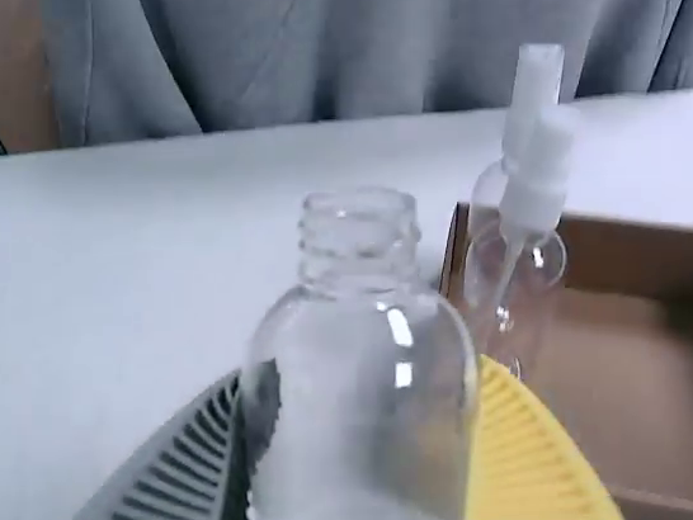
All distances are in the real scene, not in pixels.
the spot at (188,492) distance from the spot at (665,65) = 537 mm
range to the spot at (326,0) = 394 mm
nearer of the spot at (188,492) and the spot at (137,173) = The spot at (188,492)
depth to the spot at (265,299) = 344 mm
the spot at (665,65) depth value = 490 mm
